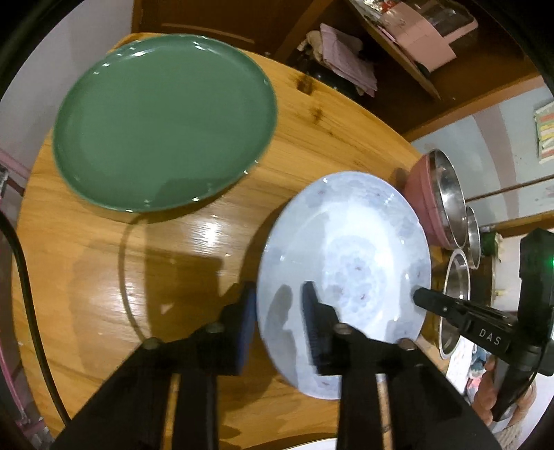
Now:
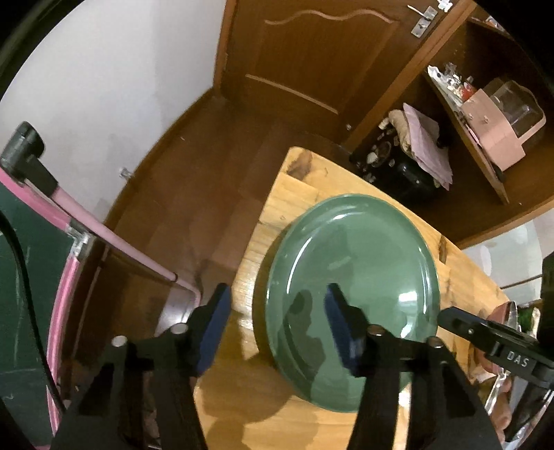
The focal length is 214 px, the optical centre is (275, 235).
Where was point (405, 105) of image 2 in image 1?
[322, 24]
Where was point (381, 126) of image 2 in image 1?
[299, 48]
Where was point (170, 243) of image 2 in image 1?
hidden
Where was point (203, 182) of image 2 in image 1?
hidden
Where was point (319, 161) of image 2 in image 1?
[149, 36]
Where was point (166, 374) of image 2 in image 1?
on the gripper
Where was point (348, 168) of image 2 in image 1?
hidden
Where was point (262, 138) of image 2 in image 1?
hidden
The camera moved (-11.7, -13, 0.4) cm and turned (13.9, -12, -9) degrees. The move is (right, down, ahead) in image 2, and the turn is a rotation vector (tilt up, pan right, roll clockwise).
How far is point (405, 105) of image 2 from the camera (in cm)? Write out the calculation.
Match in image 1: (322, 24)
Lens distortion: too large to triangulate
Estimated depth ≈ 71.5 cm
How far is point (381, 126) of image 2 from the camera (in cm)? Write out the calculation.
Match in image 1: (299, 48)
Lens distortion: too large to triangulate
Estimated depth ≈ 89.8 cm
